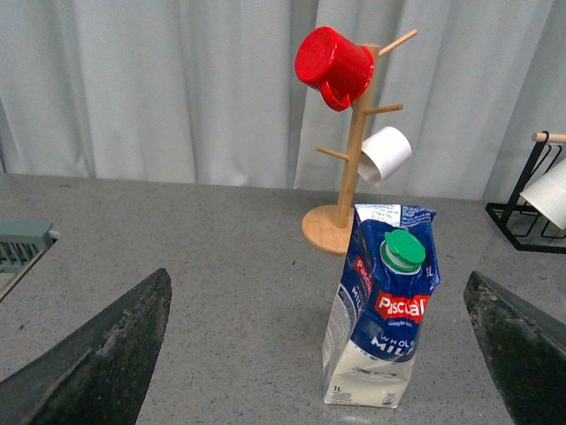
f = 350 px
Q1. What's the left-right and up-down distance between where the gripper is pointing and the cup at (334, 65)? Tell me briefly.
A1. Just 1.9 inches to the right and 0.7 inches up.

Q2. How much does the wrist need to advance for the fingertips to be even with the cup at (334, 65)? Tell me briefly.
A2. The cup at (334, 65) is 13.3 inches ahead.

